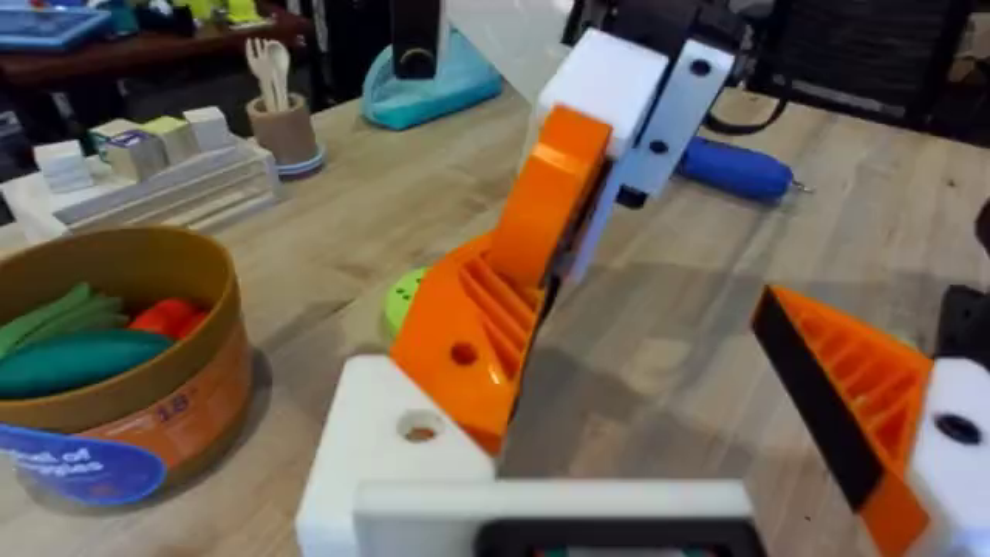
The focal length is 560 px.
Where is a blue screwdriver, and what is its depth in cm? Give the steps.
Location: (733, 169)
Edges: (738, 196), (751, 150)
Apparent size = √((751 − 738)² + (196 − 150)²) = 48 px
Real size ≈ 4.7 cm
Distance from the camera = focal length × real size / apparent size = 560 × 4.7 / 48 = 54.8 cm
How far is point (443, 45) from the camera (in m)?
0.312
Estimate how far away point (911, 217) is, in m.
0.577
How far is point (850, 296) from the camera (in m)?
0.471
